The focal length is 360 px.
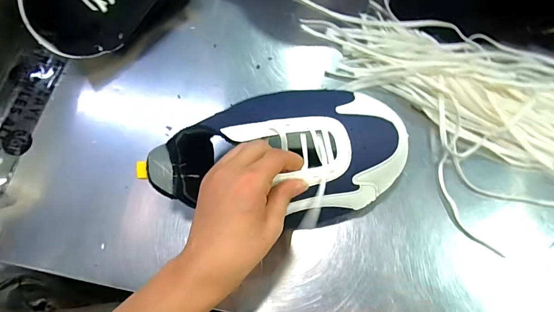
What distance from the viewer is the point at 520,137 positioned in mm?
392

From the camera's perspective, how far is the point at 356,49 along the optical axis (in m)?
0.47

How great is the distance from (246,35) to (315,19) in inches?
3.86

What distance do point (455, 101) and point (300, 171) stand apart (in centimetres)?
21.2

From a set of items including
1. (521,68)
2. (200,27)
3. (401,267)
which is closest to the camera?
(401,267)

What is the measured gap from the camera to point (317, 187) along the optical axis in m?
0.34

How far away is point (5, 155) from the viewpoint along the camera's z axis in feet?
1.47

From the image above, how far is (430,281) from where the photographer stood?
1.196 feet

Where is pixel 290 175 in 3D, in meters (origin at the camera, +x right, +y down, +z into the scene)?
(0.013, 0.018, 0.331)

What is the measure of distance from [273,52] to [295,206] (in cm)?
22.9

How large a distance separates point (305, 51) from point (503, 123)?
251mm

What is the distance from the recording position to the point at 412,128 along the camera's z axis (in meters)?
0.42

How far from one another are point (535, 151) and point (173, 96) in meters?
0.43

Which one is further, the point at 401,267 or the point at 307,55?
the point at 307,55

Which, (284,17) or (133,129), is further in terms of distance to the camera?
(284,17)

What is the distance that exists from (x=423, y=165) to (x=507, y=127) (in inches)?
3.83

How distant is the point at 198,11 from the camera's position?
528 mm

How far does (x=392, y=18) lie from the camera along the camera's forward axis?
48.0 cm

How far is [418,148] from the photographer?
1.368 ft

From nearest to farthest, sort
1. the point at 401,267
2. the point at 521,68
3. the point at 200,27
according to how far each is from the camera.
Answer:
the point at 401,267 < the point at 521,68 < the point at 200,27

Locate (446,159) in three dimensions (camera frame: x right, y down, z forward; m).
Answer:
(0.194, 0.004, 0.409)

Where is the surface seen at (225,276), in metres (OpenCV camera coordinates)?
(-0.038, 0.090, 0.266)

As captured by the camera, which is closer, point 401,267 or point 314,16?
point 401,267
